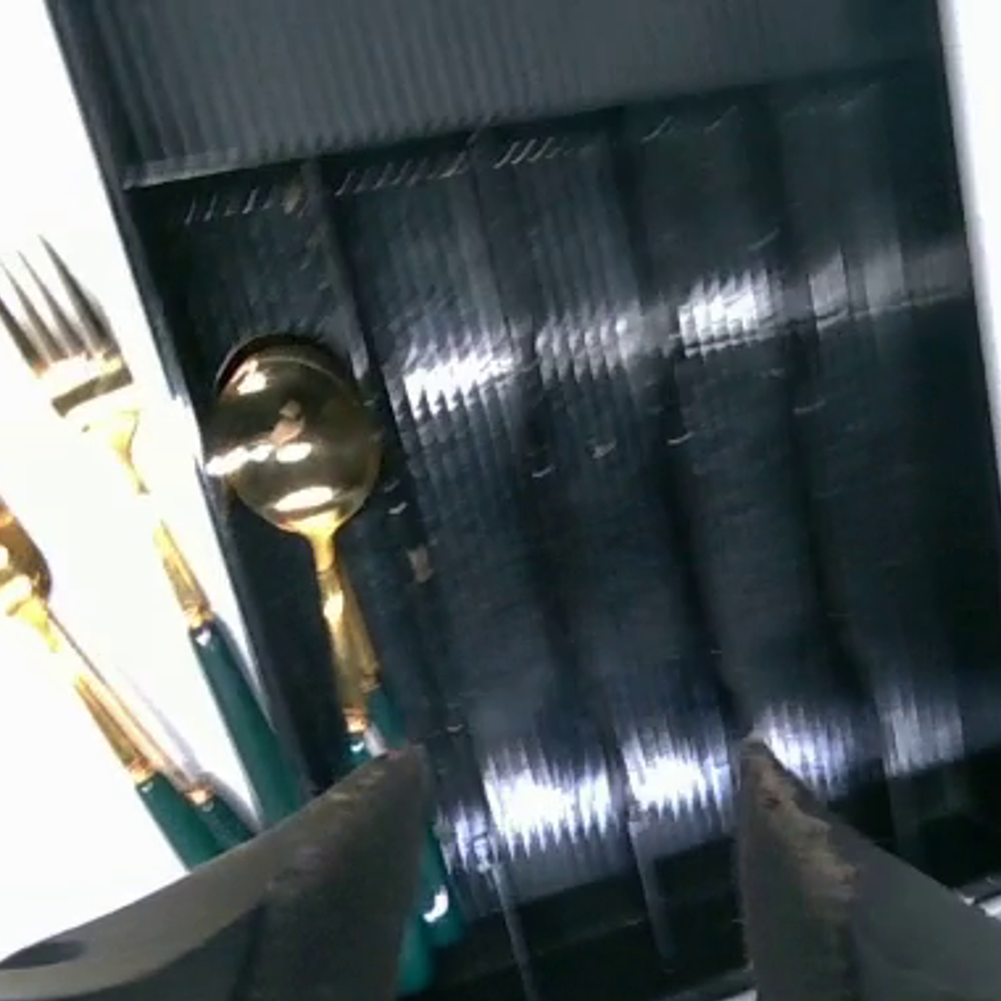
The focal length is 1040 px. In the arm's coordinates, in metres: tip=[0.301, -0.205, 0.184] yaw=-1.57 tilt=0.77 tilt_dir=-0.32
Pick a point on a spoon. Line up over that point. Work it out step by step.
Spoon: at (291, 433)
Going straight down, the gripper lands at: (438, 612)
Error right in the image ≈ -0.039 m
Error up in the image ≈ 0.050 m
Image right, in the arm's axes = (cos(yaw), sin(yaw)) = (cos(-1.57), sin(-1.57)) = (0.001, -1.000)
Image up, in the arm's axes = (-sin(yaw), cos(yaw)) = (1.000, 0.001)
Move = error right * image right + error up * image up = -0.039 * (0.001, -1.000) + 0.050 * (1.000, 0.001) = (0.050, 0.039) m
New position = tip + move = (0.301, -0.205) + (0.050, 0.039) = (0.351, -0.166) m
Distance to move = sqrt(0.050^2 + 0.039^2) = 0.063 m
Lined up before the move (within 0.02 m)? 0.063 >= 0.02, so no
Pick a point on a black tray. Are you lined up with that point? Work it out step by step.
Black tray: at (630, 256)
Going straight down, the gripper lands at: (438, 612)
Error right in the image ≈ 0.058 m
Error up in the image ≈ 0.103 m
Image right, in the arm's axes = (cos(yaw), sin(yaw)) = (cos(-1.57), sin(-1.57)) = (0.001, -1.000)
Image up, in the arm's axes = (-sin(yaw), cos(yaw)) = (1.000, 0.001)
Move = error right * image right + error up * image up = 0.058 * (0.001, -1.000) + 0.103 * (1.000, 0.001) = (0.103, -0.058) m
New position = tip + move = (0.301, -0.205) + (0.103, -0.058) = (0.404, -0.263) m
Distance to move = sqrt(0.103^2 + (-0.058)^2) = 0.118 m
Lined up (within 0.02 m)? 0.118 >= 0.02, so no
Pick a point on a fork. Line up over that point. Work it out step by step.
Fork: at (51, 317)
Going straight down, the gripper lands at: (438, 612)
Error right in the image ≈ -0.100 m
Error up in the image ≈ 0.082 m
Image right, in the arm's axes = (cos(yaw), sin(yaw)) = (cos(-1.57), sin(-1.57)) = (0.001, -1.000)
Image up, in the arm's axes = (-sin(yaw), cos(yaw)) = (1.000, 0.001)
Move = error right * image right + error up * image up = -0.100 * (0.001, -1.000) + 0.082 * (1.000, 0.001) = (0.082, 0.100) m
New position = tip + move = (0.301, -0.205) + (0.082, 0.100) = (0.383, -0.105) m
Distance to move = sqrt(0.082^2 + 0.100^2) = 0.129 m
Lined up before the move (within 0.02 m)? 0.129 >= 0.02, so no
